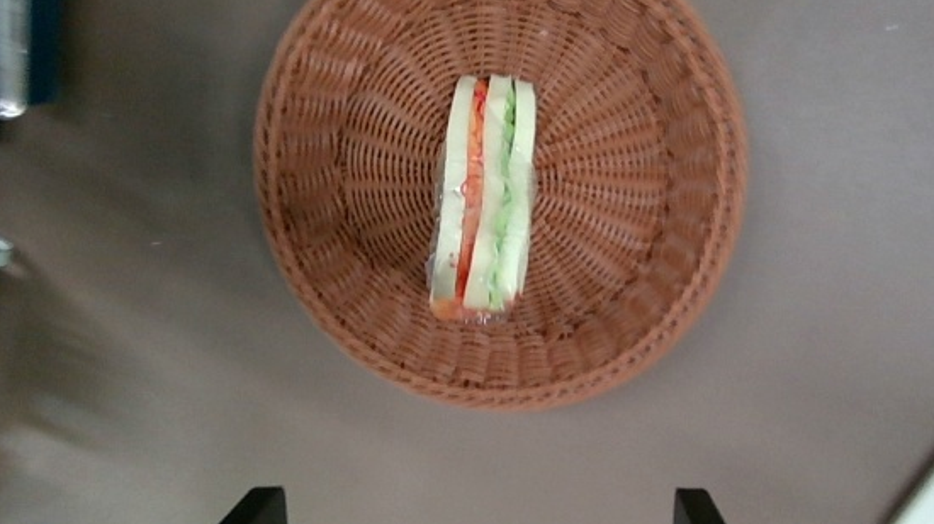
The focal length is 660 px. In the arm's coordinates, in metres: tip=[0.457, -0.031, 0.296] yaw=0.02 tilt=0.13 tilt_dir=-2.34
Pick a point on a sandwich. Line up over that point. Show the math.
Sandwich: at (483, 195)
Going straight down, the gripper lands at: (554, 254)
Gap right in the picture ~ -0.034 m
Gap up in the picture ~ 0.049 m
Picture right, in the arm's axes = (cos(yaw), sin(yaw)) = (cos(0.02), sin(0.02)) = (1.000, 0.020)
Picture up, in the arm's axes = (-sin(yaw), cos(yaw)) = (-0.020, 1.000)
Move = gap right * picture right + gap up * picture up = -0.034 * (1.000, 0.020) + 0.049 * (-0.020, 1.000) = (-0.035, 0.048) m
Goal = tip + move = (0.457, -0.031) + (-0.035, 0.048) = (0.422, 0.017) m
Distance to move = sqrt((-0.035)**2 + 0.048**2) = 0.059 m
Lined up before the move (within 0.02 m)? 0.059 >= 0.02, so no
